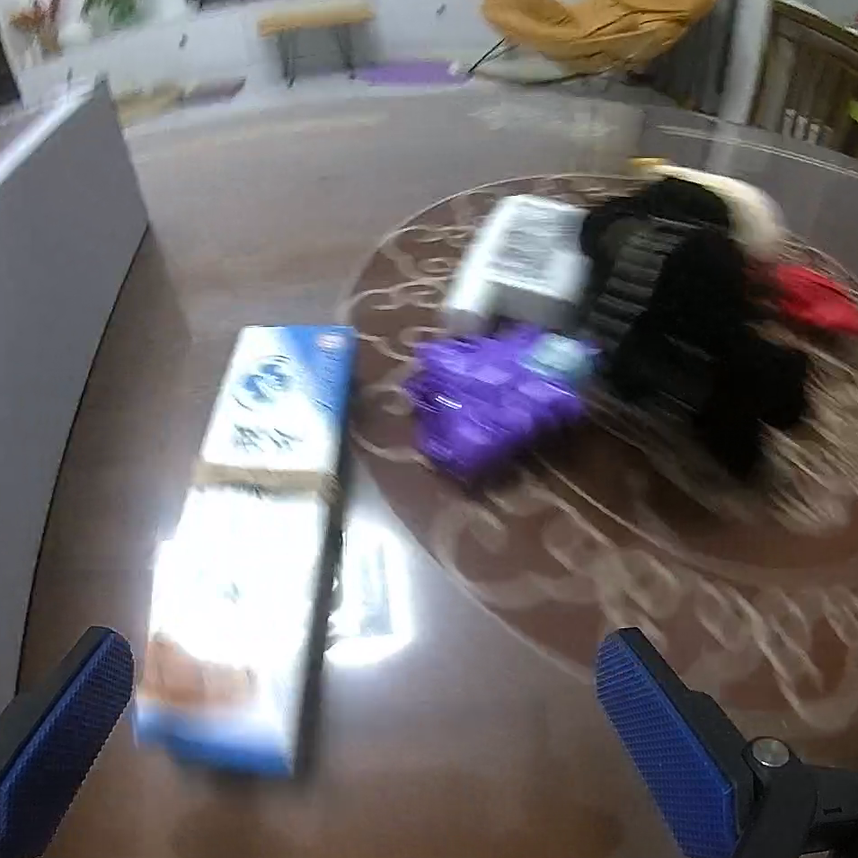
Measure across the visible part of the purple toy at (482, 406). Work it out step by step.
Physical size ≈ 6.0 cm
Opposite edges: (415, 417), (576, 391)
Size in pixels = √((576 − 415)² + (417 − 391)²) = 163 px
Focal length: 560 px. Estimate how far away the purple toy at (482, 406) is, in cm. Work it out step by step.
Distance = focal length × physical size ÷ size in pixels = 560 × 6.0 ÷ 163 = 20.6 cm
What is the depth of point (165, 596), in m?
0.155
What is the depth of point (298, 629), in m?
0.147
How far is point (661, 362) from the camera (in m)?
0.144
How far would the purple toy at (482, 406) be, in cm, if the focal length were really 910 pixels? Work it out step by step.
Distance = focal length × physical size ÷ size in pixels = 910 × 6.0 ÷ 163 = 33.5 cm
